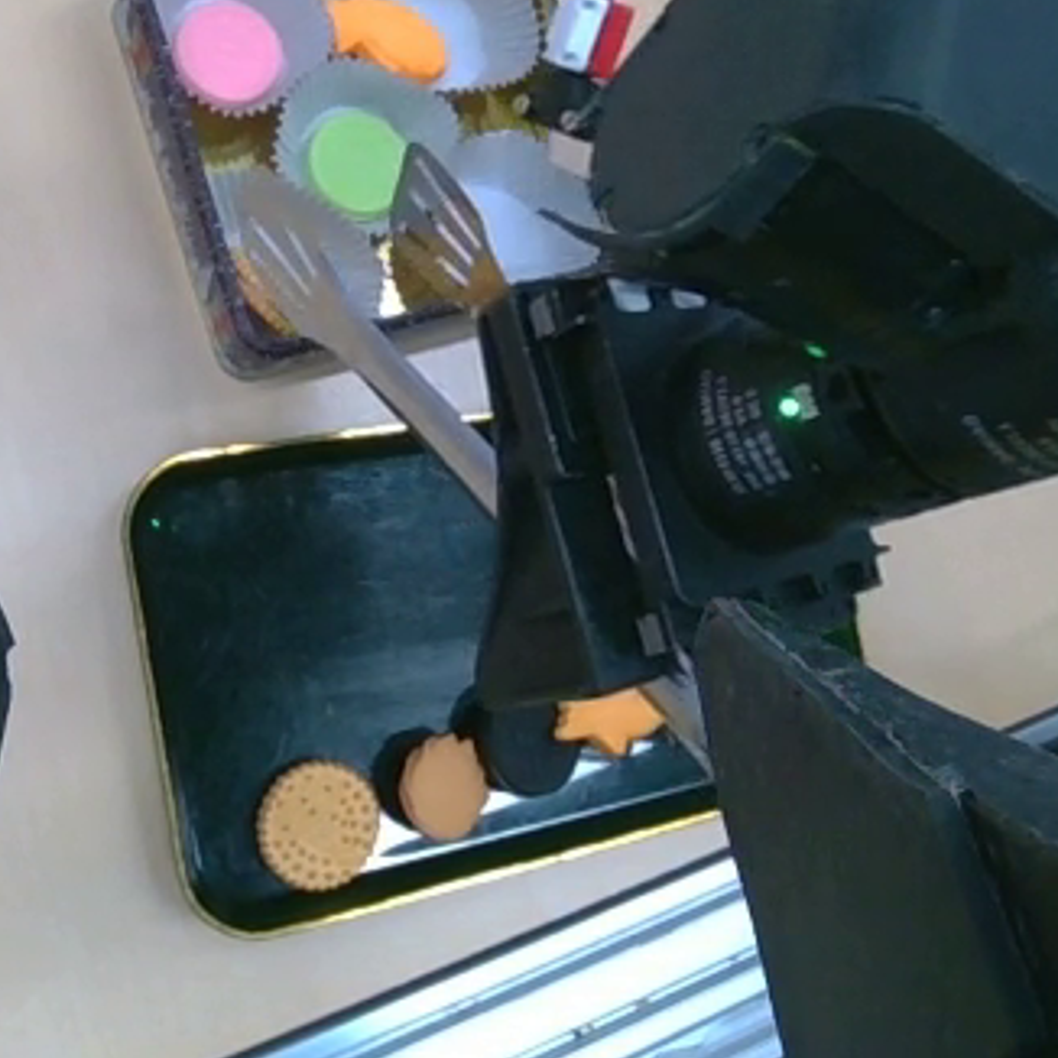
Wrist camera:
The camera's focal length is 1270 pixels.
If this picture were projected onto a translucent screen, which side would the pink cookie at <232, 53> be on for someone watching from behind it: left or right? Right
For the longest reach from an image edge to the pink cookie at <232, 53>, should the arm enter from the left or right edge? Right
Which way should the gripper drift, right or left, to steer clear of the orange cookie at <316, 822>? Right
If you covered the right half of this photo with your hand, would most of the orange cookie at <316, 822> still be visible? Yes
